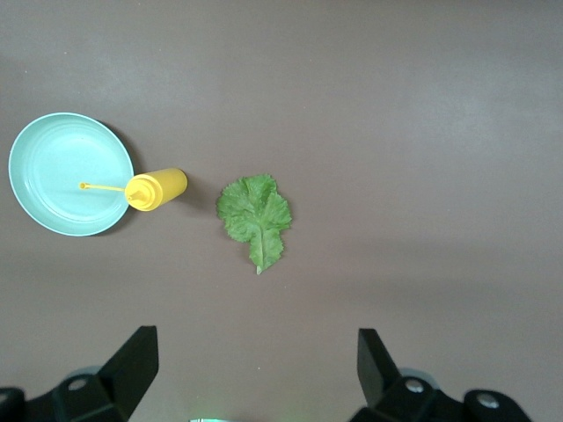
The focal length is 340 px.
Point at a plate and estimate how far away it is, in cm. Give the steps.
Pixel: (63, 149)
Edge pixels: (60, 233), (80, 114)
Size in pixels = sqrt((80 - 60)**2 + (233 - 114)**2) = 121 px
Physical size ~ 19.8 cm
Depth = focal length * physical size / size in pixels = 340 * 19.8 / 121 = 55.6 cm
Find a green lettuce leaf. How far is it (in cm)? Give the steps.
Pixel: (255, 213)
Edge pixels: (236, 181), (279, 257)
Size in pixels = sqrt((279 - 236)**2 + (257 - 181)**2) = 87 px
Physical size ~ 14.9 cm
Depth = focal length * physical size / size in pixels = 340 * 14.9 / 87 = 58.2 cm
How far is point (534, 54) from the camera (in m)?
0.541
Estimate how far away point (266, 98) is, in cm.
54.8
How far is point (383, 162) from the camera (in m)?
0.570
